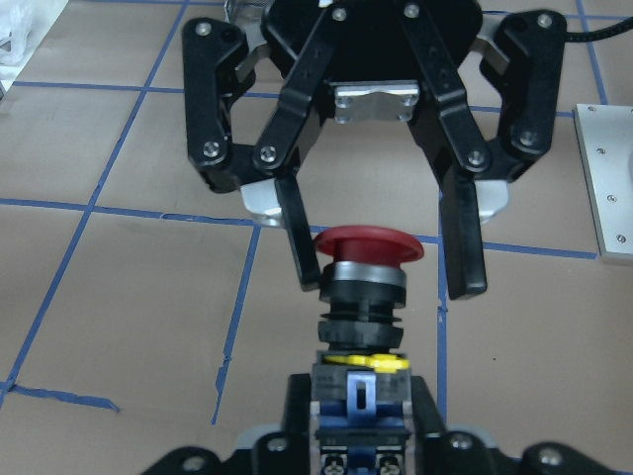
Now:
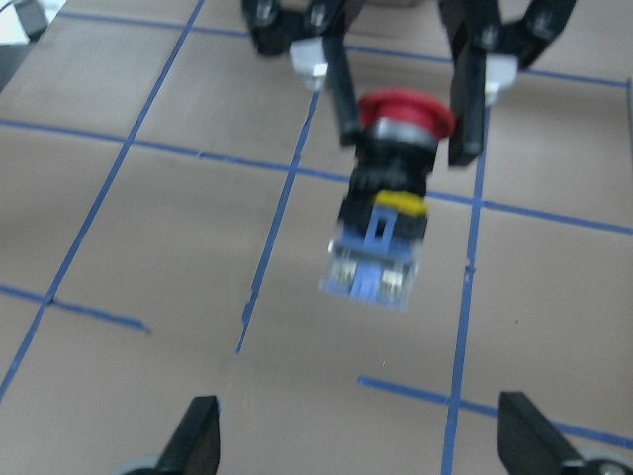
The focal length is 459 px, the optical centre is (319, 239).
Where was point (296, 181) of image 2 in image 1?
[262, 234]
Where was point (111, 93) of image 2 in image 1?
[69, 160]
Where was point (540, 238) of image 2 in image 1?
[509, 272]
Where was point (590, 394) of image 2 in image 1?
[576, 428]
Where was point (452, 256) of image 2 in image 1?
[424, 298]
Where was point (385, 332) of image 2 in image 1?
hidden
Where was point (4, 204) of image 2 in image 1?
out of view
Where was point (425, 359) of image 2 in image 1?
hidden
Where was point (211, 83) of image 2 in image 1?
[170, 143]
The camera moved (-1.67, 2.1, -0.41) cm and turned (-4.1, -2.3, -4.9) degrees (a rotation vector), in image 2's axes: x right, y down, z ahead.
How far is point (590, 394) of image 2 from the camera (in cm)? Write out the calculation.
Match in image 1: (576, 428)
Lens distortion: small
With the camera's turn undone = (576, 428) rotated by (4.1, 2.3, 4.9) degrees = (577, 416)
Parallax in y = 416 - 394 = 22 px
Pixels from centre = 416 - 239 = 177 px
Depth = (focal length * move down - pixels from centre * move ahead) / parallax = (459 * 2.1 - 177 * (-0.41)) / 22 = (963.9 - (-72.57)) / 22 = 1036.47 / 22 = 47.1 cm
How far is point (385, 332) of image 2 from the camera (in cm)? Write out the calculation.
Match in image 1: hidden, so can't triangulate
Depth: about 49.8 cm
